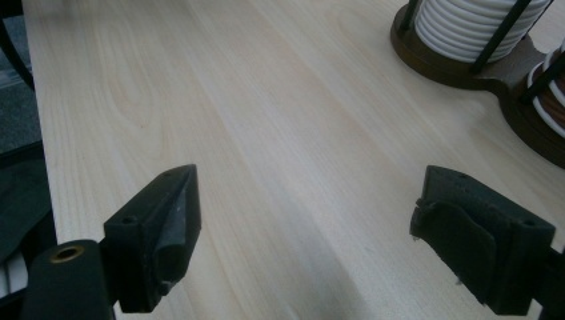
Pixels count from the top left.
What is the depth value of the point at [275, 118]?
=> 20.1 cm
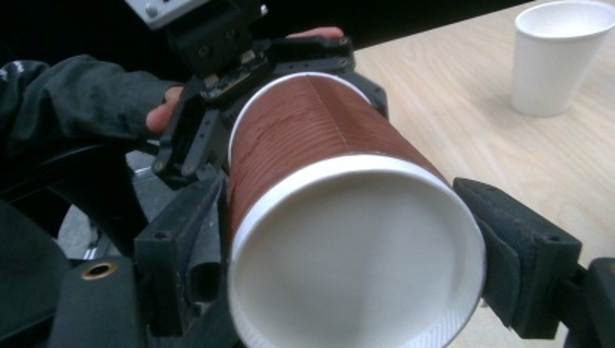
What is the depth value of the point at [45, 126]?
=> 34.9 cm
